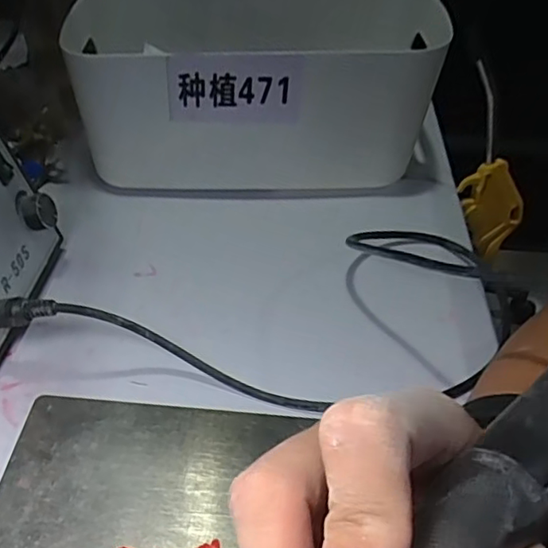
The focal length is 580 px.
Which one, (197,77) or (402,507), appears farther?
(197,77)

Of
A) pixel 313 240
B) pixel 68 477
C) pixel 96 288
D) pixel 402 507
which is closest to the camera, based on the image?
pixel 402 507

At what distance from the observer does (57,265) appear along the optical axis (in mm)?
447

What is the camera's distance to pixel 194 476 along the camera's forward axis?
0.997ft

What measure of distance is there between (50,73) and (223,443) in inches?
17.51

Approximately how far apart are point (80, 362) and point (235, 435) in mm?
117

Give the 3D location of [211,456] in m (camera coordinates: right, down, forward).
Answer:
(-0.036, 0.103, 0.315)

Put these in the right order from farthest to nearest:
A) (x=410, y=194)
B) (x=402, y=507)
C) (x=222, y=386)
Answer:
1. (x=410, y=194)
2. (x=222, y=386)
3. (x=402, y=507)

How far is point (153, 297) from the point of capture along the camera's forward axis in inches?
16.62

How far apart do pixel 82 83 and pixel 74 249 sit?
4.95 inches

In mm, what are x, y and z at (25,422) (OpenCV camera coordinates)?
(-149, 88, 326)

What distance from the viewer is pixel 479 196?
1.855 ft

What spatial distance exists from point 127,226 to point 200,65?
0.131 meters

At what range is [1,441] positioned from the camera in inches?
12.36

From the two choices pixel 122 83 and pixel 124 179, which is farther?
pixel 124 179

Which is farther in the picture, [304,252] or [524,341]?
[304,252]

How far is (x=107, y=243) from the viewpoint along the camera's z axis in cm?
46.4

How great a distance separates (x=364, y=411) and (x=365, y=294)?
303 millimetres

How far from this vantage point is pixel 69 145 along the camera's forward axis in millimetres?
580

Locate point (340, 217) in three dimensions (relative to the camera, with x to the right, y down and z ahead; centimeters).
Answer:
(5.2, -4.3, 50.7)

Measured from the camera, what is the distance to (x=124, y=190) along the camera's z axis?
0.523m

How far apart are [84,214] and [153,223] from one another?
0.062 meters

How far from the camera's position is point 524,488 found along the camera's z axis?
136mm
